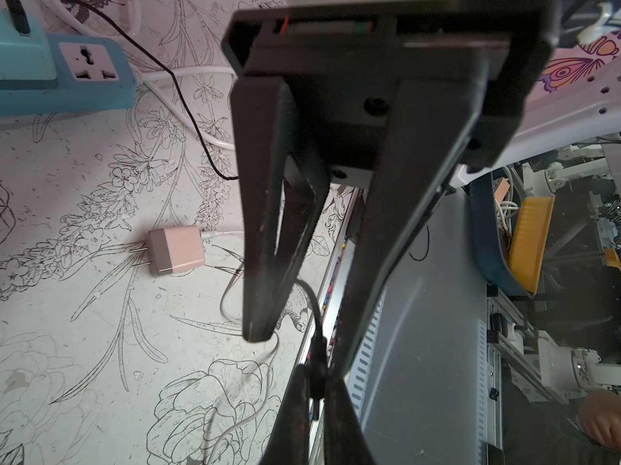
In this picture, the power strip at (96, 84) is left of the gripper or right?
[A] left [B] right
A
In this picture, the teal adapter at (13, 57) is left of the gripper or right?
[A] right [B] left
B
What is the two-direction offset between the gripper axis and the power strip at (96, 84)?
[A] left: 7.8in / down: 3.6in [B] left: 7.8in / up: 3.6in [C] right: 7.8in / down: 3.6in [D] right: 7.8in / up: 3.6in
B
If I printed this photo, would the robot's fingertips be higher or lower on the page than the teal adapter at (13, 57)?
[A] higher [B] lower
B
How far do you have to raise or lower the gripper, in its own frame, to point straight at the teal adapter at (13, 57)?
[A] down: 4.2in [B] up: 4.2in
B
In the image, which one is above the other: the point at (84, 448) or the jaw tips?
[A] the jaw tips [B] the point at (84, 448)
A
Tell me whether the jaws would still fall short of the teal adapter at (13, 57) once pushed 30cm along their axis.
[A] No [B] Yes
A
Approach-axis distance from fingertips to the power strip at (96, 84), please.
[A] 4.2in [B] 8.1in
B
